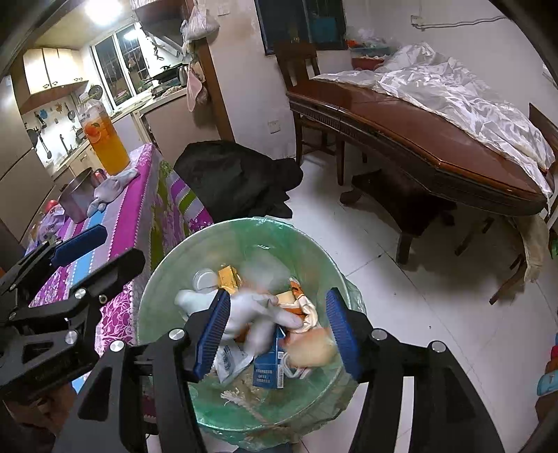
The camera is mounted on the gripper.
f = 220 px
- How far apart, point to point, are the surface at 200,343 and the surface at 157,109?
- roughly 174.2 centimeters
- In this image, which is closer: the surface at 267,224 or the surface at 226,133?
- the surface at 267,224
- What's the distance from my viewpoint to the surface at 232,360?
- roughly 26.2 centimeters
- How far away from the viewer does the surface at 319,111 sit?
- roughly 54.7 centimeters
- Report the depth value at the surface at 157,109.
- roughly 119.8 centimeters
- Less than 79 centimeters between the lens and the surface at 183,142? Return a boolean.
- false
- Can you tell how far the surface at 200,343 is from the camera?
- roughly 7.2 centimeters
